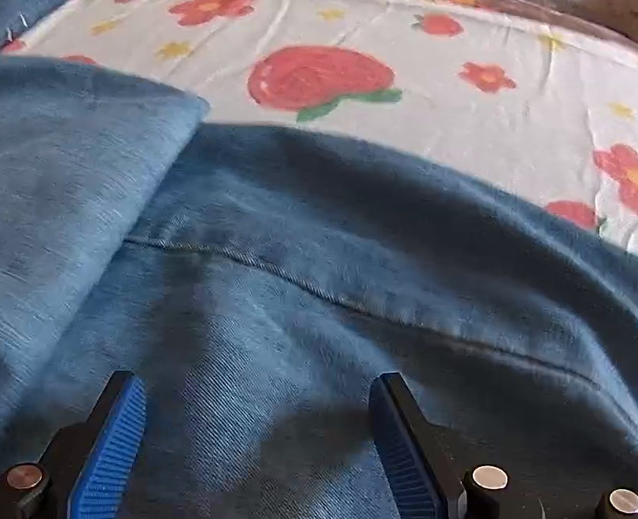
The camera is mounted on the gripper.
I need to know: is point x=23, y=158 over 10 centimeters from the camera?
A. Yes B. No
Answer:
A. Yes
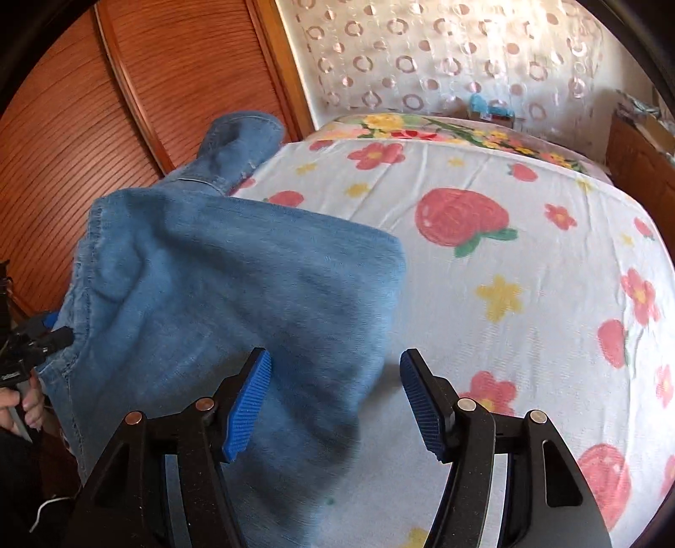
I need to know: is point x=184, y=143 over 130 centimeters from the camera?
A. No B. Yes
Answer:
A. No
